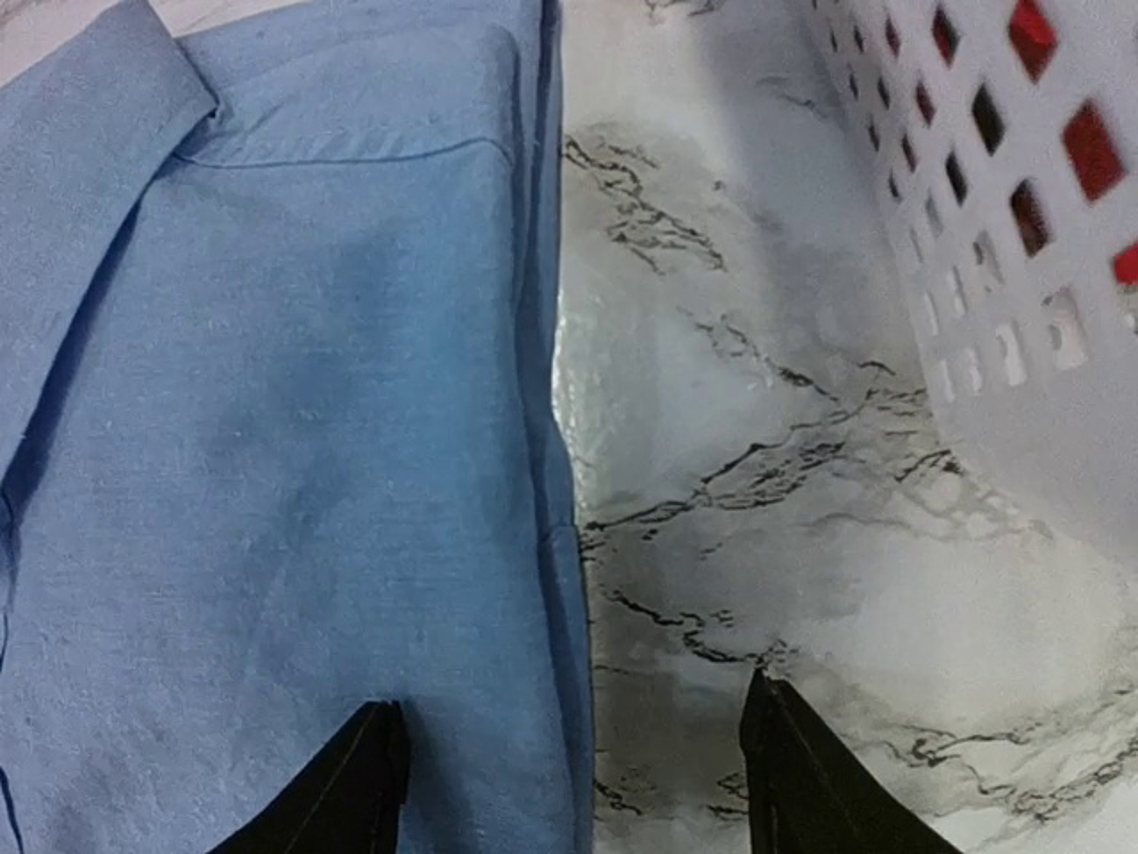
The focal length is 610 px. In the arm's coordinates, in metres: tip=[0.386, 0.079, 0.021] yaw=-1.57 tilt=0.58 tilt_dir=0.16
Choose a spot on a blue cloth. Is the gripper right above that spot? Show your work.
Blue cloth: at (287, 507)
Going straight down, the gripper lands at: (561, 732)
Gap right in the image ≈ -0.042 m
Gap up in the image ≈ 0.038 m
Image right, in the arm's axes = (cos(yaw), sin(yaw)) = (cos(-1.57), sin(-1.57)) = (0.001, -1.000)
Image up, in the arm's axes = (-sin(yaw), cos(yaw)) = (1.000, 0.001)
Move = gap right × image right + gap up × image up = -0.042 × (0.001, -1.000) + 0.038 × (1.000, 0.001) = (0.038, 0.042) m
Goal = tip + move = (0.386, 0.079) + (0.038, 0.042) = (0.424, 0.121) m
Length of the move = √(0.038² + 0.042²) = 0.057 m
Lined up (within 0.02 m)? 0.057 ≥ 0.02, so no
